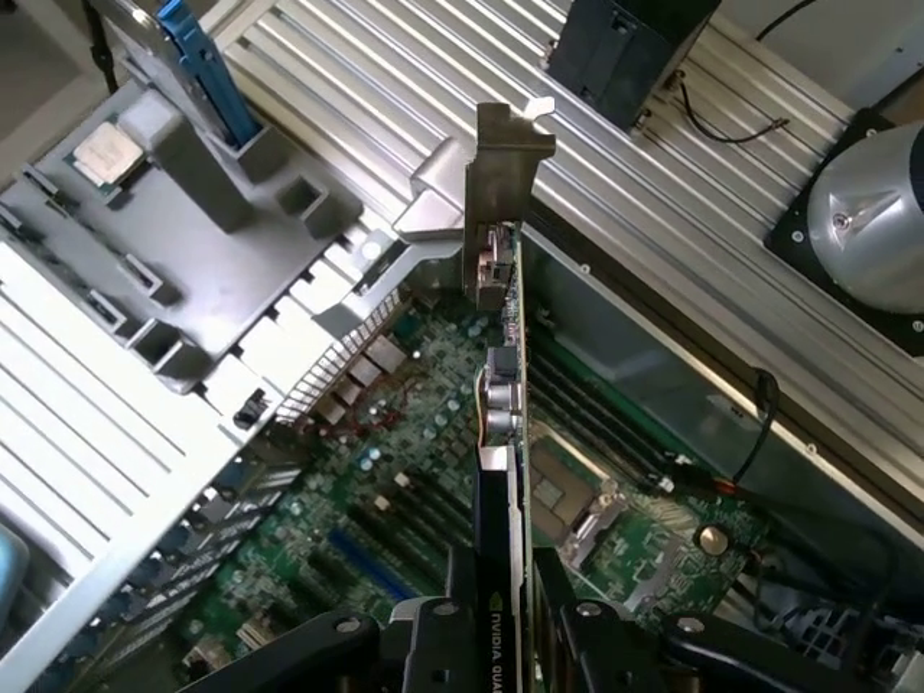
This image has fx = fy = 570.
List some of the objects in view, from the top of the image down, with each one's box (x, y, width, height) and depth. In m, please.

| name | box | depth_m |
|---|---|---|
| black box | [547, 0, 173, 130] | 0.415 |
| blue plastic tool | [157, 0, 103, 147] | 0.335 |
| white computer chip | [72, 121, 72, 65] | 0.439 |
| silver metal dome | [808, 123, 116, 190] | 0.419 |
| green computer motherboard | [180, 297, 585, 361] | 0.398 |

